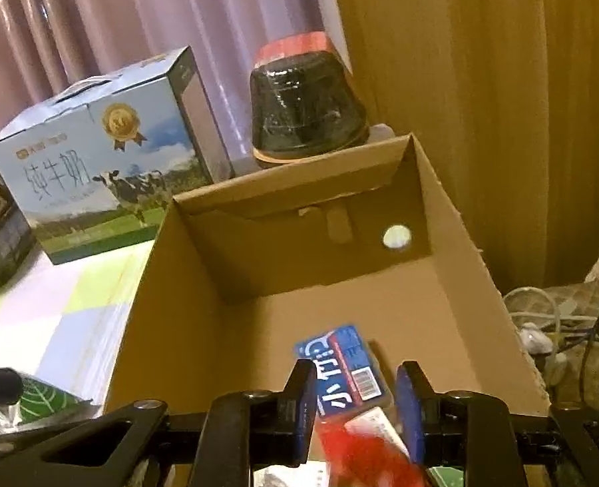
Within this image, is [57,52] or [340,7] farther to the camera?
[57,52]

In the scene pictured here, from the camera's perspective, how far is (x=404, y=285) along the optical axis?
0.45 m

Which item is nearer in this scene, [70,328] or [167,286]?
[167,286]

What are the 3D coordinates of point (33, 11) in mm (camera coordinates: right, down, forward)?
(-850, -718, 1283)

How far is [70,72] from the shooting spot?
140.8 centimetres

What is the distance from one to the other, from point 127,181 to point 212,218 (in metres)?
0.22

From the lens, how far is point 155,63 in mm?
571

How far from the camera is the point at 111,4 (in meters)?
1.35

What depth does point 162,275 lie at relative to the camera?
0.37 metres

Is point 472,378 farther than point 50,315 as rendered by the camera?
No

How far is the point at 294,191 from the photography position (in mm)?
419

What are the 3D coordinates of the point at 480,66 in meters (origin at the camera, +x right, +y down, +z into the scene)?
(0.265, -0.267, 0.681)

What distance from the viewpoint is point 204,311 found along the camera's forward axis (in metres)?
0.43

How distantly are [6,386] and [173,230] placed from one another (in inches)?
8.39

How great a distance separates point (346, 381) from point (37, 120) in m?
0.49

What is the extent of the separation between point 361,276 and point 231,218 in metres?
0.14

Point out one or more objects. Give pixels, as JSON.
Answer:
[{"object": "red-and-clear packet", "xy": [385, 466]}]

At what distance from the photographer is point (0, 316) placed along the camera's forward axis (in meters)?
0.61
